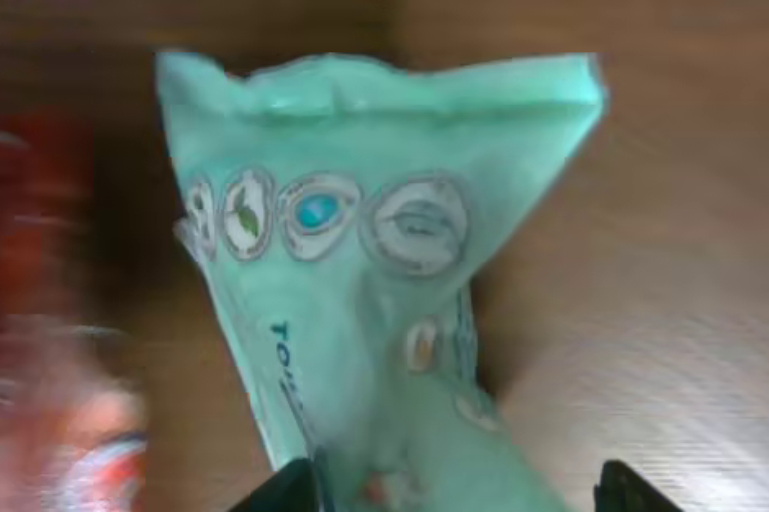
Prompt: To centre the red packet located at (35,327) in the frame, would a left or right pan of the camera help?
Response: left

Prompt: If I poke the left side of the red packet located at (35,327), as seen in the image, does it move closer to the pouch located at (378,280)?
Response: yes

